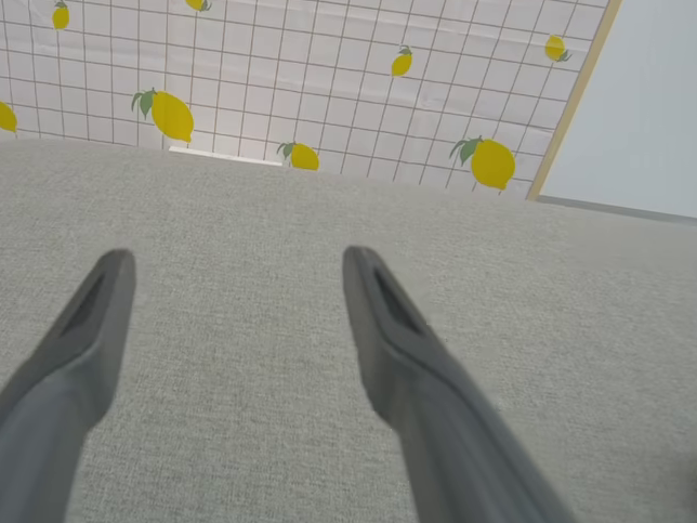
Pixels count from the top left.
**The surface at [236, 498] to the surface at [499, 221], how far? Reply in plain English.**
In the real scene, the surface at [236, 498] and the surface at [499, 221] are separated by 31.2 cm, point to point.

**I want to know how far the surface at [236, 498] is from the camera. Reply in plain English.**
The distance between the lens and the surface at [236, 498] is 20.9 cm.

**Please estimate how far the surface at [254, 402] lies from the surface at [15, 242]. Reply in plain English.**
The actual distance between the surface at [254, 402] and the surface at [15, 242] is close to 18.9 cm.

**The surface at [240, 420] and the surface at [499, 221]: which one is nearer to the camera? Reply in plain English.**
Depth-wise, of the surface at [240, 420] and the surface at [499, 221], the nearer is the surface at [240, 420].

**How far from the camera would you say the surface at [612, 470] is? Reply in plain English.**
The distance from the camera to the surface at [612, 470] comes out to 26.7 cm.

**Tell me how far into the scene the surface at [254, 402] sits, measured from the camera. Reply in plain English.**
The camera depth at the surface at [254, 402] is 24.6 cm.

